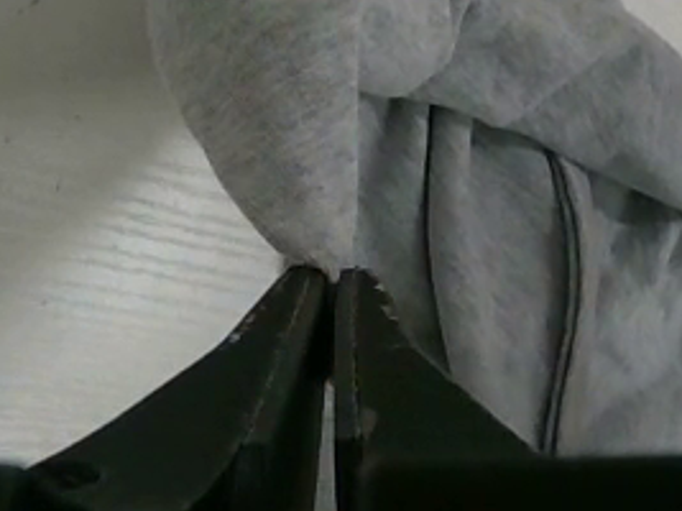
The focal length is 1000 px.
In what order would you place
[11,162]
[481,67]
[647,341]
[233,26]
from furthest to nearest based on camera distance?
[647,341] > [481,67] > [11,162] > [233,26]

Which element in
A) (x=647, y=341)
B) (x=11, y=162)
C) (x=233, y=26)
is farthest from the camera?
(x=647, y=341)

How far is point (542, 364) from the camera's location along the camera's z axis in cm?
29.2

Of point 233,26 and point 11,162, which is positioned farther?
point 11,162

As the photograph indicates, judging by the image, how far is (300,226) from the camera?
0.511 ft

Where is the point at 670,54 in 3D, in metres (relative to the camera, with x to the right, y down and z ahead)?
(0.101, -0.062, 0.301)

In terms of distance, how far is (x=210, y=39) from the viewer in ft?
0.519

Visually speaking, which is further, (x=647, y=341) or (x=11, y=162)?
(x=647, y=341)

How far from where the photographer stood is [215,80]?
0.158 m

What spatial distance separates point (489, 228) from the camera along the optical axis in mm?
279

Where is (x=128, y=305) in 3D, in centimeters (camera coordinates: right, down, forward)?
(-4.9, 1.1, 23.4)

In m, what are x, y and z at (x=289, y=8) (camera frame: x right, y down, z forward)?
(-0.008, -0.040, 0.160)

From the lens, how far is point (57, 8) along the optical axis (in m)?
0.223

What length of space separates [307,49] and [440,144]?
4.46 inches

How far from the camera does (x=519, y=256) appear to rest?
0.287 m

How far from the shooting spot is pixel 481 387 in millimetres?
274

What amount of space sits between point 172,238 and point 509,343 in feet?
0.331

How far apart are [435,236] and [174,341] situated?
7.5 cm

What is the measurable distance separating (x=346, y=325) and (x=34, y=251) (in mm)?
122

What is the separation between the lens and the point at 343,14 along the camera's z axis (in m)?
0.165
